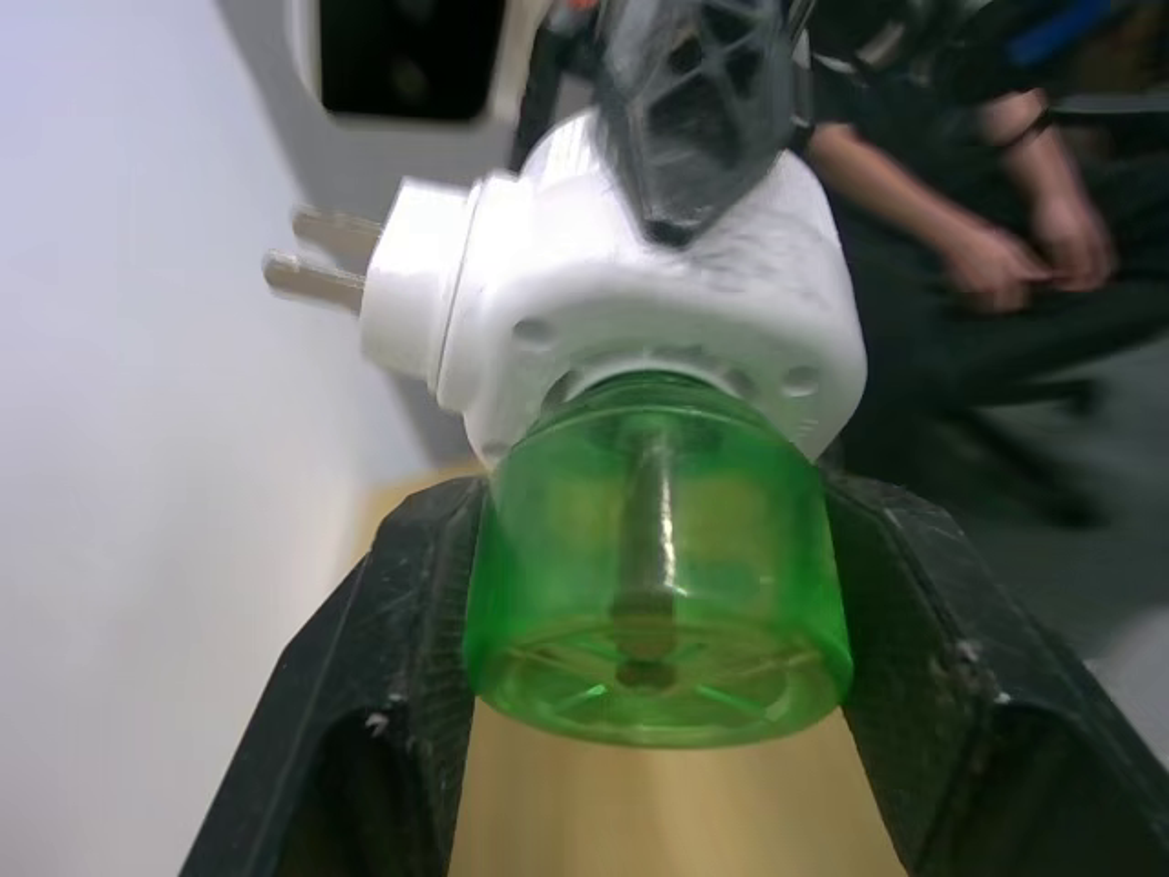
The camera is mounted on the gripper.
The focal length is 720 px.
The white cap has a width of 11 millimetres.
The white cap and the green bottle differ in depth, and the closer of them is the green bottle.
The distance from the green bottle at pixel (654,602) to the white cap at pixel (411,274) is 51 millimetres.
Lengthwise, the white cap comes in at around 26 millimetres.
